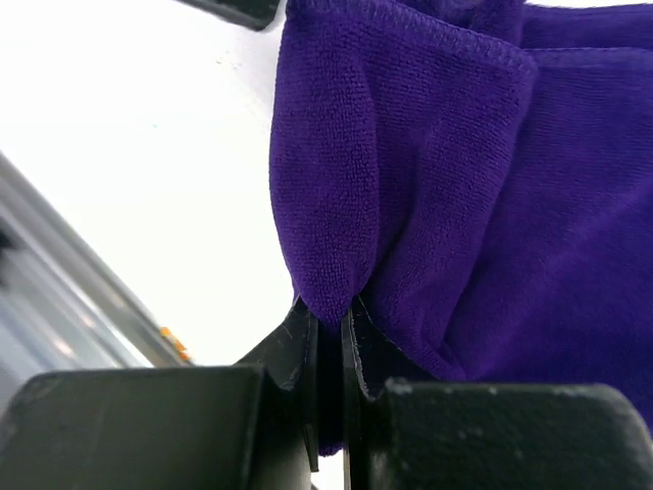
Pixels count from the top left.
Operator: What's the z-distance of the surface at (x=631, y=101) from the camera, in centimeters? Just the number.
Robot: 13.5
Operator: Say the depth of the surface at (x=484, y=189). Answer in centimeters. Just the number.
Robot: 12.8
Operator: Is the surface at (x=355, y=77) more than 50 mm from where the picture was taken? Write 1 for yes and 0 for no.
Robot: 1
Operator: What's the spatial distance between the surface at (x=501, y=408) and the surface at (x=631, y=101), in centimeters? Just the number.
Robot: 14.9
